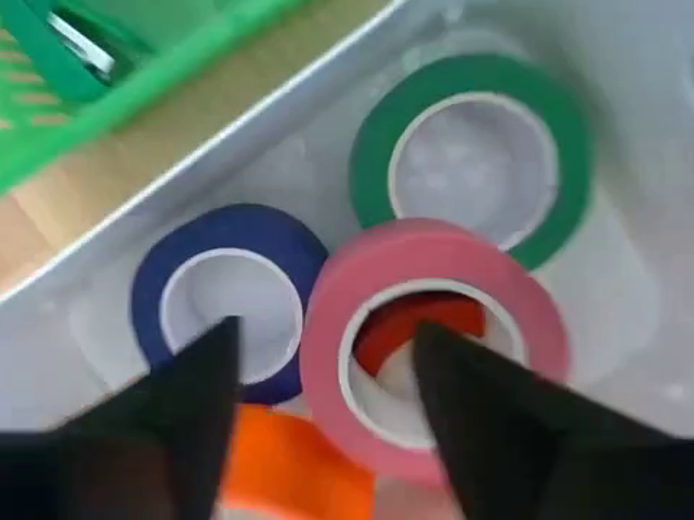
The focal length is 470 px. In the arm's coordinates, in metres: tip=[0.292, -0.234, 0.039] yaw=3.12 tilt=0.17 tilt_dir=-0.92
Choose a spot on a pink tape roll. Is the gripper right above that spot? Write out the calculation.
Pink tape roll: pixel (327, 341)
Spot straight below the gripper: (332, 336)
Offset right in the image ≈ -0.001 m
Offset up in the image ≈ -0.001 m
Image right, in the arm's axes = (cos(yaw), sin(yaw)) = (cos(3.12), sin(3.12)) = (-1.000, 0.022)
Image up, in the arm's axes = (-sin(yaw), cos(yaw)) = (-0.022, -1.000)
Move = offset right * image right + offset up * image up = -0.001 * (-1.000, 0.022) + (-0.001) * (-0.022, -1.000) = (0.001, 0.001) m
Target = tip + move = (0.292, -0.234) + (0.001, 0.001) = (0.293, -0.233) m
Distance to move = sqrt(0.001^2 + 0.001^2) = 0.001 m
Lined up (within 0.02 m)? 0.001 < 0.02, so yes
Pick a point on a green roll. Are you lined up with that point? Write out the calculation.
Green roll: pixel (472, 152)
Spot straight below the gripper: (332, 336)
Offset right in the image ≈ 0.035 m
Offset up in the image ≈ 0.042 m
Image right, in the arm's axes = (cos(yaw), sin(yaw)) = (cos(3.12), sin(3.12)) = (-1.000, 0.022)
Image up, in the arm's axes = (-sin(yaw), cos(yaw)) = (-0.022, -1.000)
Move = offset right * image right + offset up * image up = 0.035 * (-1.000, 0.022) + 0.042 * (-0.022, -1.000) = (-0.036, -0.041) m
Target = tip + move = (0.292, -0.234) + (-0.036, -0.041) = (0.256, -0.275) m
Distance to move = sqrt((-0.036)^2 + (-0.041)^2) = 0.055 m
Lined up (within 0.02 m)? 0.055 >= 0.02, so no
